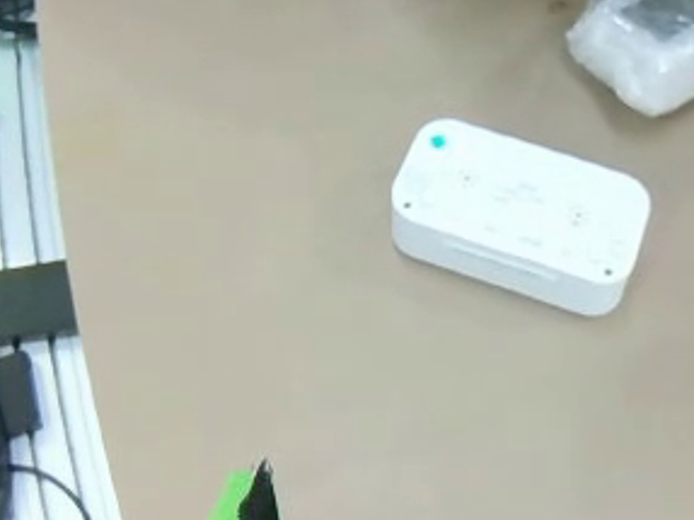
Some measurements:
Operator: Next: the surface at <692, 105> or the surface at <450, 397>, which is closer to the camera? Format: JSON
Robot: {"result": "surface at <450, 397>"}
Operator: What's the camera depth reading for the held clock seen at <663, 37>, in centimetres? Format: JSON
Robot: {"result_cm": 48.7}
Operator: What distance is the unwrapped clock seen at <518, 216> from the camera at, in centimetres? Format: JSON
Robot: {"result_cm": 45.2}
